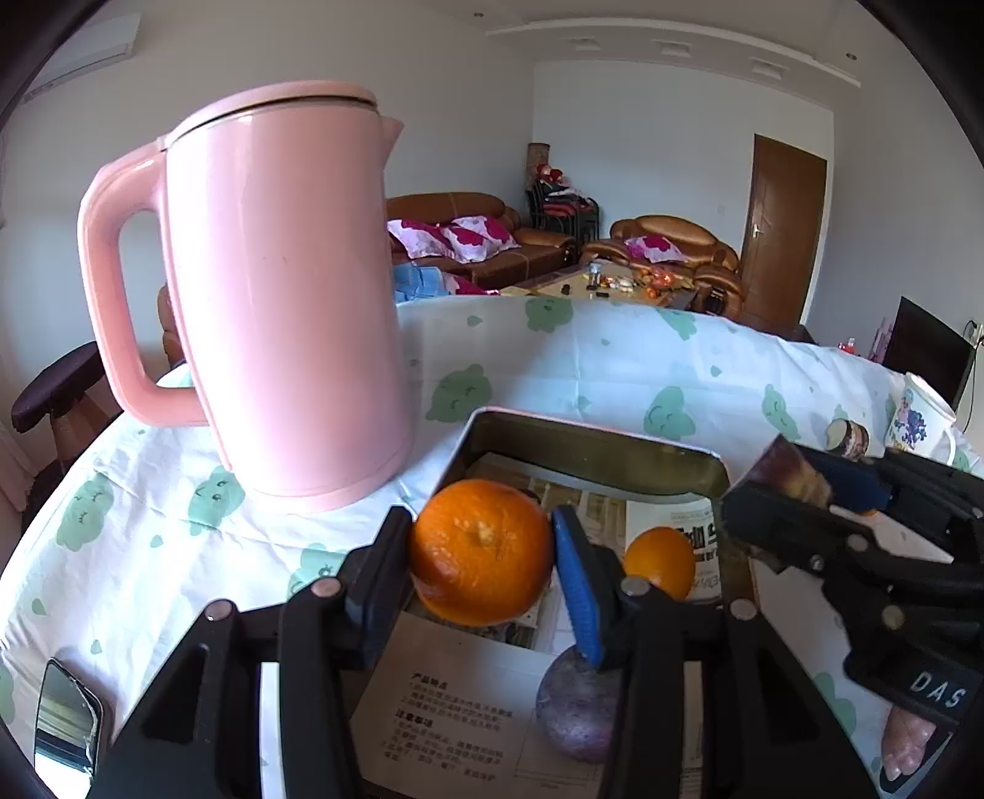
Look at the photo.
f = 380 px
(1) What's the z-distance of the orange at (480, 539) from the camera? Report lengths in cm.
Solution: 9.8 cm
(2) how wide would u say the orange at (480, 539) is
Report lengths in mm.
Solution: 41 mm
